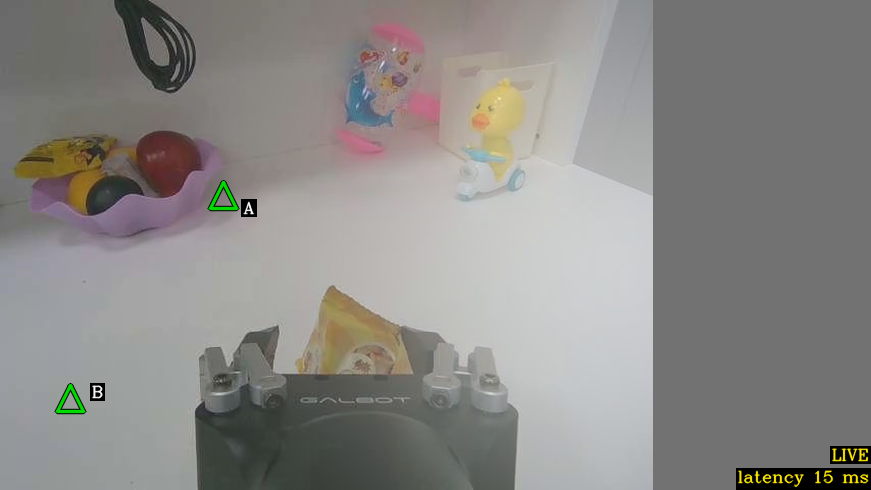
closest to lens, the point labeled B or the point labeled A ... the point labeled B
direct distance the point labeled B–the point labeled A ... 30.8 centimeters
